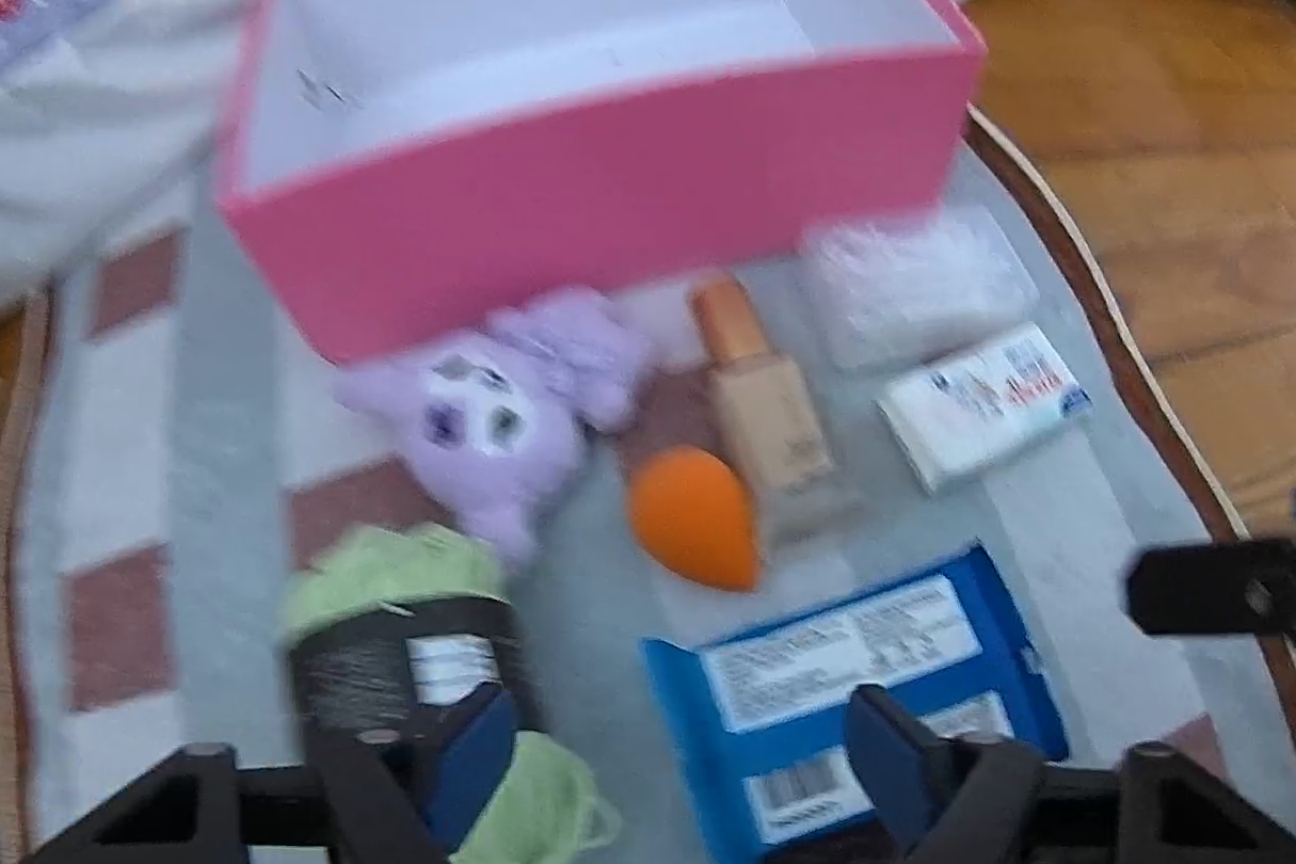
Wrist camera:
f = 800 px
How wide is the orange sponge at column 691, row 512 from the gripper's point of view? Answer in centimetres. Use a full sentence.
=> Side to side, the width of the orange sponge at column 691, row 512 is about 4.1 centimetres.
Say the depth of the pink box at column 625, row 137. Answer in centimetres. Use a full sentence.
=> The estimated depth of the pink box at column 625, row 137 from the camera is 25.2 centimetres.
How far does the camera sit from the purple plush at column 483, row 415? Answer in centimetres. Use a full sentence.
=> The camera sees the purple plush at column 483, row 415 at a depth of 27.2 centimetres.
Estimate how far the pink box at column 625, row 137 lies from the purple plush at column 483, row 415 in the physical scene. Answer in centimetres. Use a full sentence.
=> distance from the purple plush at column 483, row 415 to the pink box at column 625, row 137 is roughly 10.9 centimetres
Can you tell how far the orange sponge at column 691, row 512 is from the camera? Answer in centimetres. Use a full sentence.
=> The range from the camera to the orange sponge at column 691, row 512 is 26.0 centimetres.
